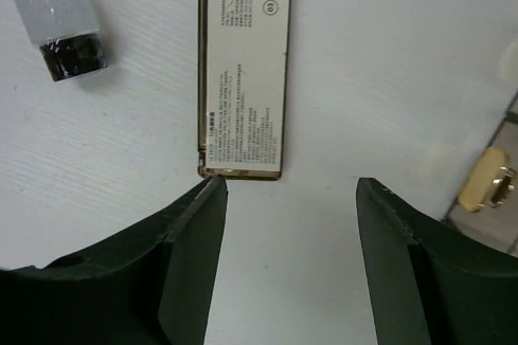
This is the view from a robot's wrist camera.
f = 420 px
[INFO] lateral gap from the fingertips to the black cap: Left: 5 in
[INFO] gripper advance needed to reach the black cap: 3 in
